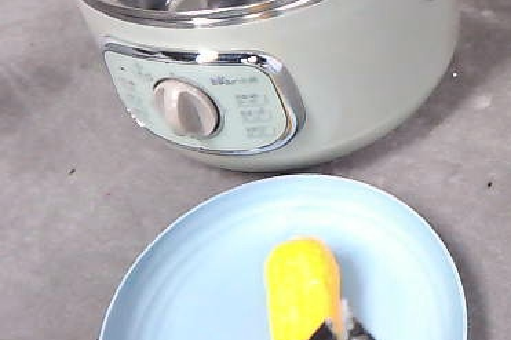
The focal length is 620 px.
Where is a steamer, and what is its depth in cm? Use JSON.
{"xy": [303, 65], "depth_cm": 33.6}
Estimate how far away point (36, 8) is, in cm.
60.3
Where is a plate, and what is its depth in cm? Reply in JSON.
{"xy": [186, 314], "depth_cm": 36.9}
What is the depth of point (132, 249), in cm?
41.1
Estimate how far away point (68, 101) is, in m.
0.51
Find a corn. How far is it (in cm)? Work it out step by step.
Position in the image: (299, 285)
Opposite edges: (267, 305), (341, 299)
Apparent span = √((341 − 267)² + (305 − 299)²) = 74 px
Real span ≈ 4.0 cm
Depth = focal length × real span / apparent span = 620 × 4.0 / 74 = 33.5 cm
